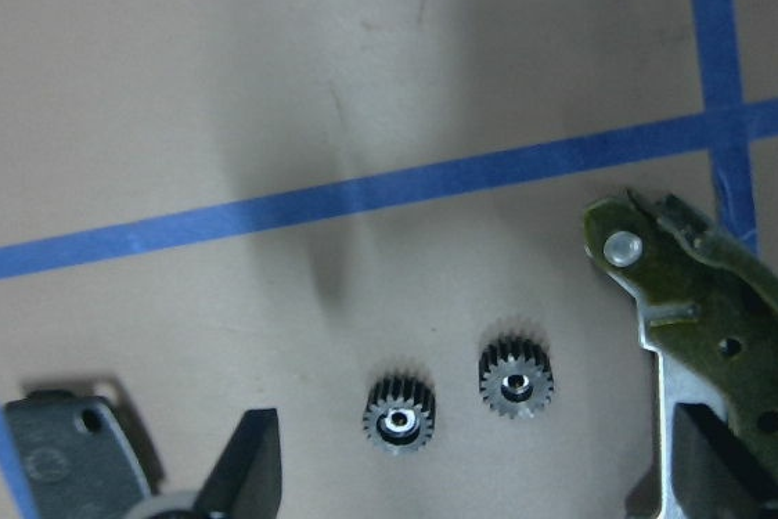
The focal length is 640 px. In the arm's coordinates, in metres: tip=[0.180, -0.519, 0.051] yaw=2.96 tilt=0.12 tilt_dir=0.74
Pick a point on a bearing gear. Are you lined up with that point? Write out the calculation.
Bearing gear: pixel (515, 366)
Going straight down, the gripper lands at: (472, 355)
Error right in the picture ≈ 0.013 m
Error up in the picture ≈ -0.001 m
Picture right, in the arm's axes = (cos(yaw), sin(yaw)) = (cos(2.96), sin(2.96)) = (-0.984, 0.181)
Picture up, in the arm's axes = (-sin(yaw), cos(yaw)) = (-0.181, -0.984)
Move = error right × picture right + error up × picture up = 0.013 × (-0.984, 0.181) + (-0.001) × (-0.181, -0.984) = (-0.013, 0.003) m
Target = tip + move = (0.180, -0.519) + (-0.013, 0.003) = (0.167, -0.516) m
Length of the move = √((-0.013)² + 0.003²) = 0.013 m
Lined up (within 0.02 m)? 0.013 < 0.02, so yes
